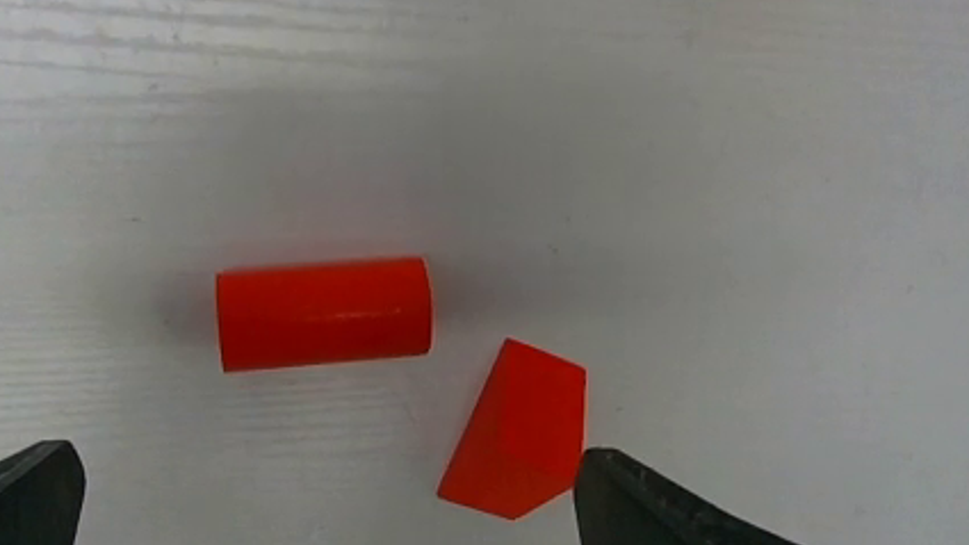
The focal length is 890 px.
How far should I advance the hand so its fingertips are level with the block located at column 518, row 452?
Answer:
4.2 cm
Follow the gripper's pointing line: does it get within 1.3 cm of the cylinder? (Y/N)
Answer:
N
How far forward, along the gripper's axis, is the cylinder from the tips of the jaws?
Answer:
5.6 cm
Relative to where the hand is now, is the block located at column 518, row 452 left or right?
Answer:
right
